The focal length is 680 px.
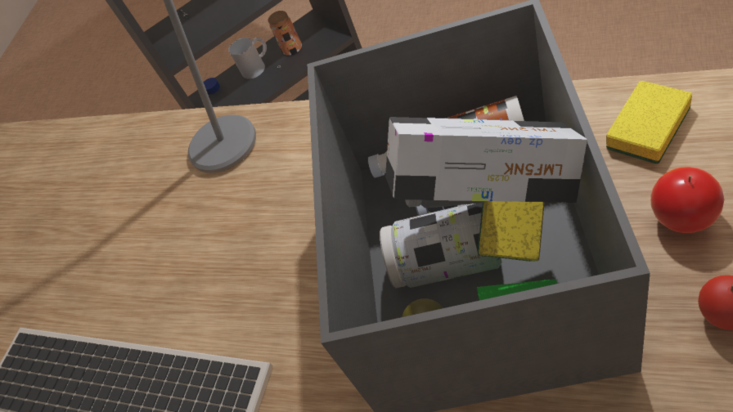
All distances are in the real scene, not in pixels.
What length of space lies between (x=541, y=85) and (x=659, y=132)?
0.17 m

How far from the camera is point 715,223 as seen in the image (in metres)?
0.83

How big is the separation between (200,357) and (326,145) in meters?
0.34

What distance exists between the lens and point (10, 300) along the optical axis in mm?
1094

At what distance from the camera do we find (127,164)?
1.21 m

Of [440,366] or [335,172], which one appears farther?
[335,172]

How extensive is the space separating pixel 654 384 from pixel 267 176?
64.0 cm

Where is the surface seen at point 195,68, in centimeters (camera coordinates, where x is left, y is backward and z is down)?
(26.2, -103.9, -21.1)

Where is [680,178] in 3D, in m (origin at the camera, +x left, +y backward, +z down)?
(-0.369, -0.800, -0.032)

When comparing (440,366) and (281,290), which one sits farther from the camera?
(281,290)

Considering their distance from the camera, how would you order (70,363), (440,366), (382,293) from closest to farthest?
(440,366), (382,293), (70,363)

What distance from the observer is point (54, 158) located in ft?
4.20

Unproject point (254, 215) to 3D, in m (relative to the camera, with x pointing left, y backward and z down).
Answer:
(0.175, -1.054, 0.015)

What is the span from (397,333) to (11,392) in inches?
25.30

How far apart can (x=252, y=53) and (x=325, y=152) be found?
1.19m

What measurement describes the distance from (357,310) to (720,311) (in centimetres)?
39.2

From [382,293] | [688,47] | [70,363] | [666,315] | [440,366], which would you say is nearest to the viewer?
[440,366]

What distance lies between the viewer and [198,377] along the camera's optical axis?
891mm

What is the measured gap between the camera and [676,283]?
80.3 centimetres

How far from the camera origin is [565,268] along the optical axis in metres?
0.85

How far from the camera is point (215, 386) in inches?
34.49

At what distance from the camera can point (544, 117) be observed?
38.81 inches
